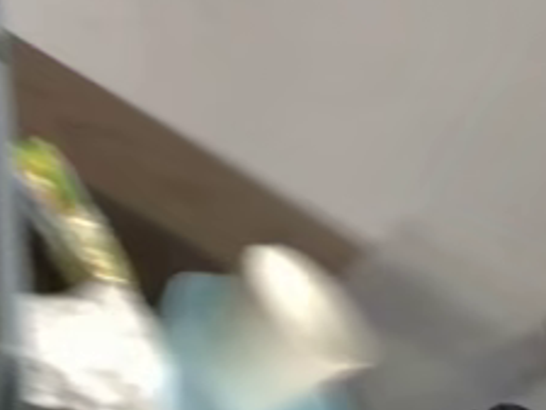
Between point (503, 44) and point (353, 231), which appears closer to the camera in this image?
point (503, 44)

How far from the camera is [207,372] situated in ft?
1.295

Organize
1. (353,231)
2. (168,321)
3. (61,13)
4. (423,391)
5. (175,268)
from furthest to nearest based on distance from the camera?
(353,231)
(423,391)
(61,13)
(175,268)
(168,321)

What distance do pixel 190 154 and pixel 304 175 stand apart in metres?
0.146

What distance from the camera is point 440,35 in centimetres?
76.4

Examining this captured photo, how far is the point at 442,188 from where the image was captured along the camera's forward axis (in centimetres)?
90.9

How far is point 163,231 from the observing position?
565mm

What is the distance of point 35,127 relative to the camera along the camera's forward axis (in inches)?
20.78

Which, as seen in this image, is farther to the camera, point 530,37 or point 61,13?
point 530,37

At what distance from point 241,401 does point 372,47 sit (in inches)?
17.06

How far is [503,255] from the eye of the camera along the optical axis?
103.5 cm

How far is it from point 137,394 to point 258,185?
0.465 meters

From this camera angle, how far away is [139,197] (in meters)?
0.575

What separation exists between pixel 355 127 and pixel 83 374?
507mm

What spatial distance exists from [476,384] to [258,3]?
38.8 cm

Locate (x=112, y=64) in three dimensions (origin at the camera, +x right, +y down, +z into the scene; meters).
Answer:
(-0.137, -0.120, 0.662)

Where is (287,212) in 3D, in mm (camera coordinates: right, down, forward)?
(10, 7, 819)

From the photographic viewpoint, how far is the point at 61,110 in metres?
0.579

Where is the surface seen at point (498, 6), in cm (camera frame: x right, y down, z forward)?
(19.5, -17.9, 76.3)

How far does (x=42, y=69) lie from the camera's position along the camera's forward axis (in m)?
0.606

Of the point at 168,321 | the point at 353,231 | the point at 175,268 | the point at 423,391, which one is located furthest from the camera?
the point at 353,231

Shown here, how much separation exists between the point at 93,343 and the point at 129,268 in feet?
0.443
